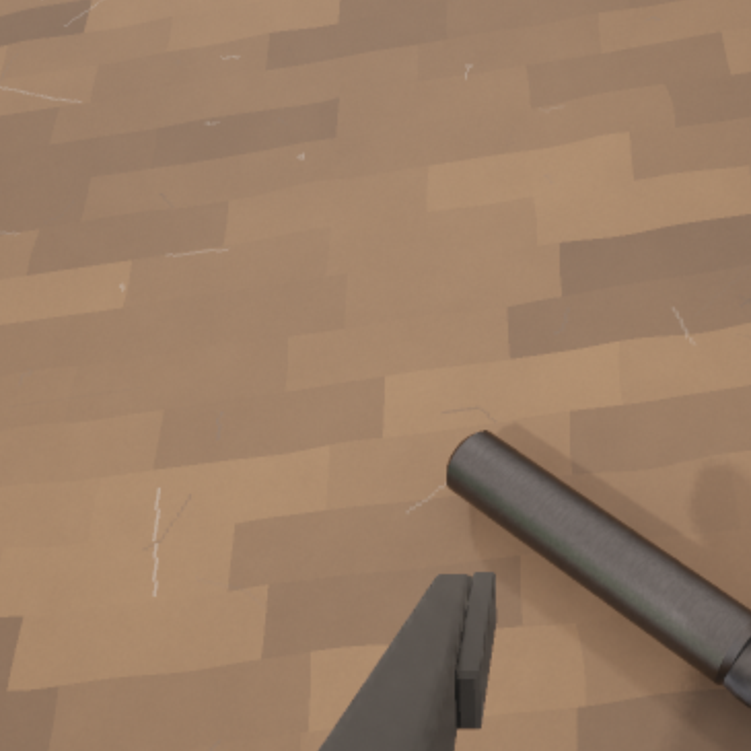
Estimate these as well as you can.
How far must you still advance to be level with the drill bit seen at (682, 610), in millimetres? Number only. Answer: 44
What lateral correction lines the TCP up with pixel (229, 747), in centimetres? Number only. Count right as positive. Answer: -6.5
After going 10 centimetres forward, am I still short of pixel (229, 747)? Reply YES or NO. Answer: NO.
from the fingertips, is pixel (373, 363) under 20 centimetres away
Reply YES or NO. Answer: YES.
